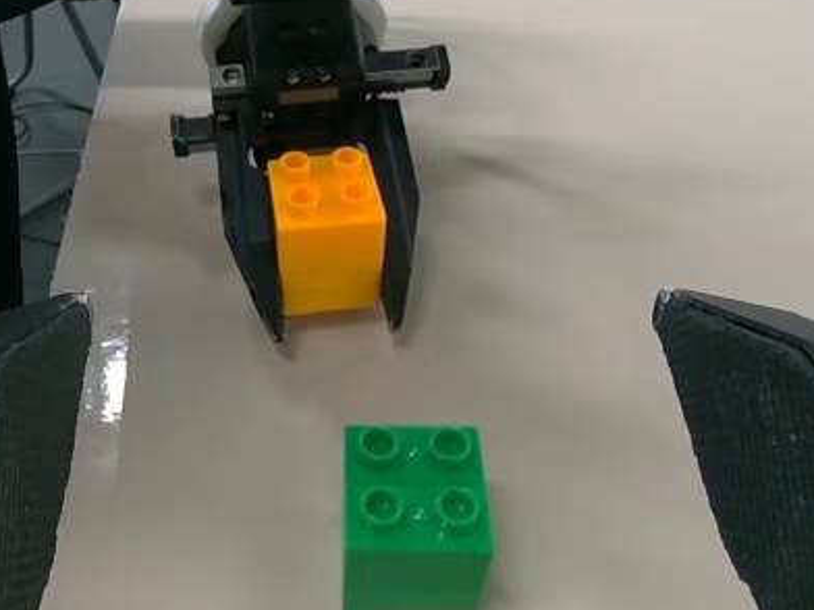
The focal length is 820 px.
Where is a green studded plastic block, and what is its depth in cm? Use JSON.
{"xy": [420, 540], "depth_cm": 16.3}
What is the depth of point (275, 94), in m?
0.247
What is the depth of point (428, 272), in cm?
27.1
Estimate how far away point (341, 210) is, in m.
0.229
